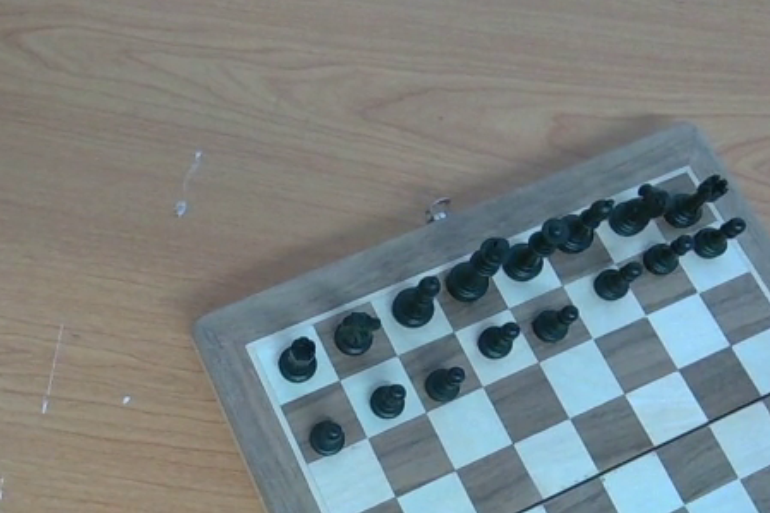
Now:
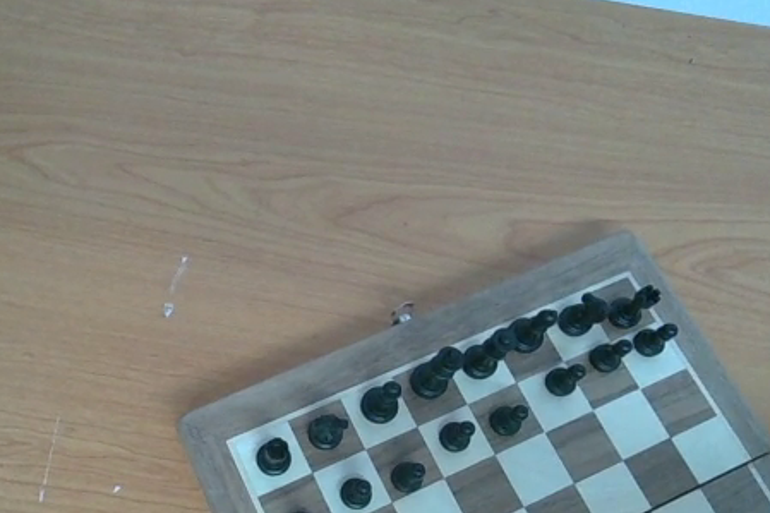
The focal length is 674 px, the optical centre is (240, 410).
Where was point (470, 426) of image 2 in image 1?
[514, 328]
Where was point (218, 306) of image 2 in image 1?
[235, 205]
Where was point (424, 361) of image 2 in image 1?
[462, 260]
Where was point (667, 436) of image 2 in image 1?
[727, 344]
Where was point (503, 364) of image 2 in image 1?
[548, 265]
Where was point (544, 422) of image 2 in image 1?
[592, 328]
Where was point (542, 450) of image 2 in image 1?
[590, 358]
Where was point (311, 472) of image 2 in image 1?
[338, 380]
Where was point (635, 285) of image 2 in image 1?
[695, 180]
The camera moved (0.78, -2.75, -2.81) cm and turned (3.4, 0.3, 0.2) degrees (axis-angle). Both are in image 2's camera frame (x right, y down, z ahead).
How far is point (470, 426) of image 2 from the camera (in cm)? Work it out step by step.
In image 1: (514, 328)
Lens distortion: small
Without the rotation = (514, 328) rotated by (-3.4, -0.3, -0.2) degrees = (508, 368)
Disparity in y = 368 - 426 = -58 px
Pixels from centre = 368 - 410 = -42 px
Depth = (focal length · move down - pixels from centre · move ahead) / disparity = (674 · (-2.75) - (-42) · (-2.81)) / (-58) = (-1853.5 - 118.02) / (-58) = -1971.52 / (-58) = 34.0 cm
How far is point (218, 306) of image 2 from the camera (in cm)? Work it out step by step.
In image 1: (235, 205)
Lens distortion: small
Without the rotation = (235, 205) rotated by (-3.4, -0.3, -0.2) degrees = (231, 248)
Disparity in y = 248 - 306 = -58 px
Pixels from centre = 248 - 410 = -162 px
Depth = (focal length · move down - pixels from centre · move ahead) / disparity = (674 · (-2.75) - (-162) · (-2.81)) / (-58) = (-1853.5 - 455.22) / (-58) = -2308.72 / (-58) = 39.8 cm
